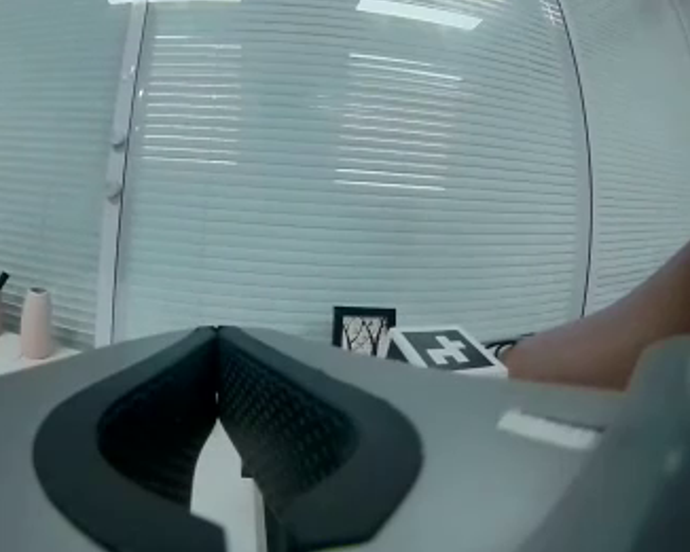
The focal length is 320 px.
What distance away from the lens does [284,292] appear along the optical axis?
0.61 meters

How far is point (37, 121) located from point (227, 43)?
43.9 centimetres

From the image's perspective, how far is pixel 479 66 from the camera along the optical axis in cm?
65.2

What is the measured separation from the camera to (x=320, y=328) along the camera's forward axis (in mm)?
647

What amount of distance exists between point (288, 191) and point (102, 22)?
53.8 cm

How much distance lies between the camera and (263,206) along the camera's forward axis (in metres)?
0.57

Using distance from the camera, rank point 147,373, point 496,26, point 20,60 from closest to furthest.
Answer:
1. point 147,373
2. point 20,60
3. point 496,26

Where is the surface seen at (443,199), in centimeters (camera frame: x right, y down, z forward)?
(20.6, -14.7, 67.5)

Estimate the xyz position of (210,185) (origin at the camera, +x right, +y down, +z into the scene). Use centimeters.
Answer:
(-23.9, -16.0, 52.7)

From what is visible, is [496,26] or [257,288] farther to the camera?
[496,26]

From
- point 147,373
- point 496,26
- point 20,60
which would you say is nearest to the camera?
point 147,373

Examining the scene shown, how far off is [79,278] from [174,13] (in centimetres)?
58.6

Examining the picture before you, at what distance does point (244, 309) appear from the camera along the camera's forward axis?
596 mm

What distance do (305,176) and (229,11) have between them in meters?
0.38

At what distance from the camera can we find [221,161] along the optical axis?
52.4 cm

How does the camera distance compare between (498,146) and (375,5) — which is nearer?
(375,5)

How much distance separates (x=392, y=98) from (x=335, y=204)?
0.25 meters

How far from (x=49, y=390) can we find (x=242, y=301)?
21.72 inches

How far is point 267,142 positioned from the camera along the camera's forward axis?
1.782ft

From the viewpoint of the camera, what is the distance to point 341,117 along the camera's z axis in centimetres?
57.7

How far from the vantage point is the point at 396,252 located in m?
0.66

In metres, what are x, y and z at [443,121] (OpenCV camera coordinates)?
(0.224, -0.306, 0.645)

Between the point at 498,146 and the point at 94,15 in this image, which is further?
the point at 498,146
